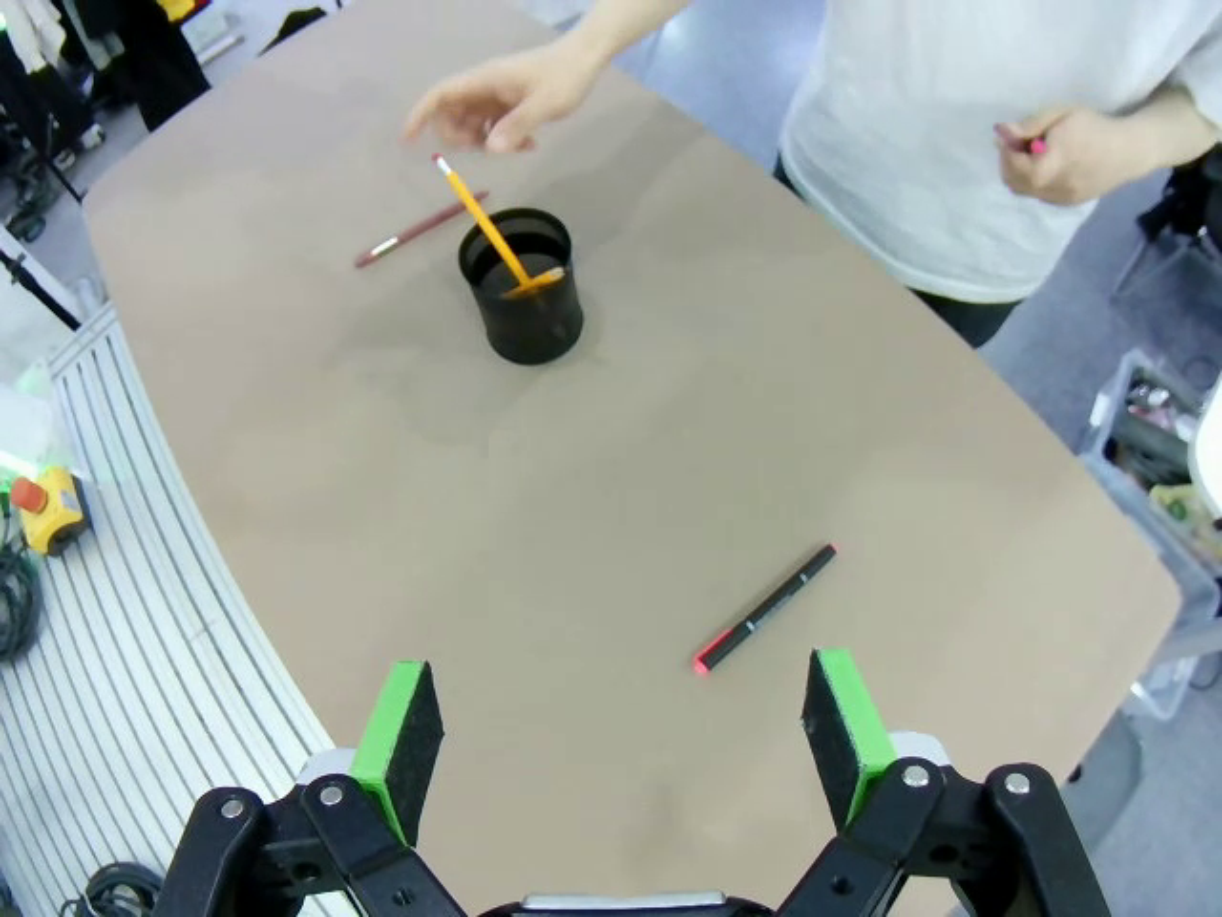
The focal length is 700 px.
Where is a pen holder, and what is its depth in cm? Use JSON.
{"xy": [531, 329], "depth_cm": 51.3}
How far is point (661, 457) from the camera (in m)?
0.52
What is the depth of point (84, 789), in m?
0.57
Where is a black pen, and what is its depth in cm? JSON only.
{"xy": [787, 591], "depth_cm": 47.4}
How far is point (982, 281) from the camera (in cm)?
65.7
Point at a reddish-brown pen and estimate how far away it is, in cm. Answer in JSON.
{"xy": [396, 239], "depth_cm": 60.7}
